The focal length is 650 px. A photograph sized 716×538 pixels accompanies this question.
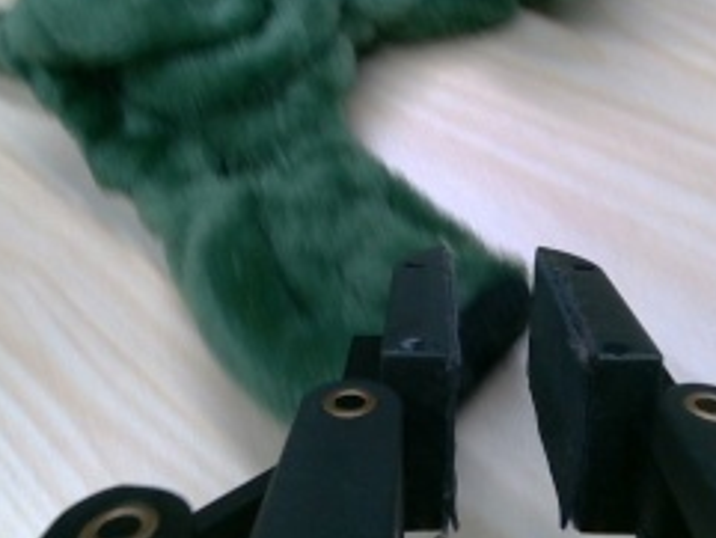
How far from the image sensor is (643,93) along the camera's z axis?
0.182 metres

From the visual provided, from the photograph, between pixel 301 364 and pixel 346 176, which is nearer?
pixel 301 364

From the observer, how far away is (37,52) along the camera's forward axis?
0.550 ft

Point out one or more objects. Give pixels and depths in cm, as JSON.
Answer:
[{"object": "cloth", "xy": [245, 120], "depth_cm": 17.3}]

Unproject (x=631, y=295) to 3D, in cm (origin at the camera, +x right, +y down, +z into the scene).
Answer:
(6.7, 0.7, 15.2)

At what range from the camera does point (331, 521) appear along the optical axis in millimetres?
54

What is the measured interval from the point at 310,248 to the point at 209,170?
0.134ft

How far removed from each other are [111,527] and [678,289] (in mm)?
136

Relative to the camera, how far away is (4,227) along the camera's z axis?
19.5cm

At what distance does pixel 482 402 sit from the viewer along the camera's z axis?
143 mm

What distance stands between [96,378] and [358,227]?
7.4 cm

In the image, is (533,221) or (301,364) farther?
(533,221)

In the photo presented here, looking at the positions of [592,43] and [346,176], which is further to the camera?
[592,43]

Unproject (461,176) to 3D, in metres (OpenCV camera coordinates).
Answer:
(0.029, -0.026, 0.178)

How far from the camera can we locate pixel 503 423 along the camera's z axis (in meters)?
0.143

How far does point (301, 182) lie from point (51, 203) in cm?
8.1

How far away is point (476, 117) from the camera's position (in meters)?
0.187

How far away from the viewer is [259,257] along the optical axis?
0.493 ft
